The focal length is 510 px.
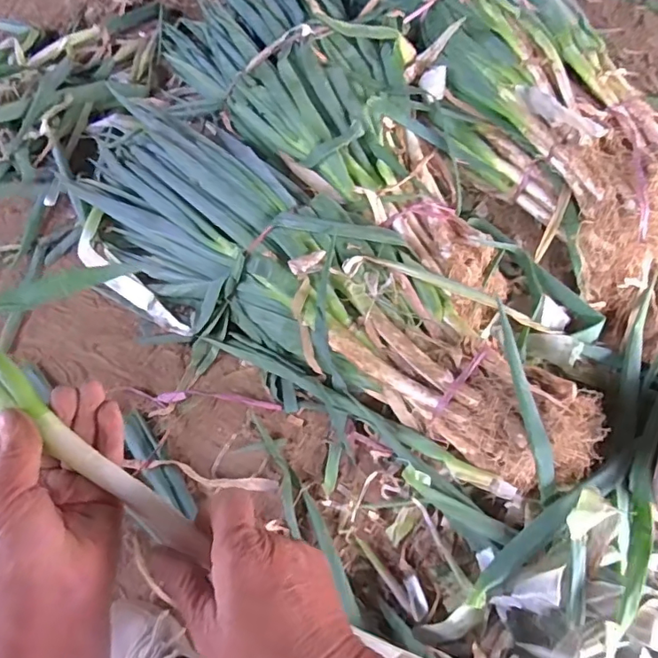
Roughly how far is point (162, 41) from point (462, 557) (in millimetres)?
1403

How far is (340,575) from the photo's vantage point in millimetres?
697

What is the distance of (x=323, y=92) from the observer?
1.013 metres

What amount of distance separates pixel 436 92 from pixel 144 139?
1.917ft

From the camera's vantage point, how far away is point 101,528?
0.282 metres

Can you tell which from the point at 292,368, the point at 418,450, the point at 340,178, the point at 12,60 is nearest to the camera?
the point at 418,450

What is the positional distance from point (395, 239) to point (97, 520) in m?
0.696

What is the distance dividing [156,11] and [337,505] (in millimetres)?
1478

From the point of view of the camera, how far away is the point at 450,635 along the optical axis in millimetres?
645

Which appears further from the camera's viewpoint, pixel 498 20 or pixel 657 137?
pixel 498 20

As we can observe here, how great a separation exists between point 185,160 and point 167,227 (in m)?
0.145

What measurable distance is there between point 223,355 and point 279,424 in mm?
169

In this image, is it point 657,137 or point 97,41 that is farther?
point 97,41

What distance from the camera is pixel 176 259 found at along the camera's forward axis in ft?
3.052

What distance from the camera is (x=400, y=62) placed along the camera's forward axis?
1037 millimetres

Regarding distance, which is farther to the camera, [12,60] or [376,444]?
[12,60]

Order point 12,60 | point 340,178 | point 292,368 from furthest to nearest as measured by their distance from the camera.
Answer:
1. point 12,60
2. point 340,178
3. point 292,368

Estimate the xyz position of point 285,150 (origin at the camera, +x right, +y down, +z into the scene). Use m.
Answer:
(-0.087, -0.363, 1.042)

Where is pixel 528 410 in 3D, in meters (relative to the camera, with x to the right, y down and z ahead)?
(0.265, 0.108, 0.679)

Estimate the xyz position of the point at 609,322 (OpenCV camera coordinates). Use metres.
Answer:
(0.489, -0.012, 0.893)

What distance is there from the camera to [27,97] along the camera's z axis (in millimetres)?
1208

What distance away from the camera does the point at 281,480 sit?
794mm

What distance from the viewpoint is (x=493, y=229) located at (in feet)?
3.246
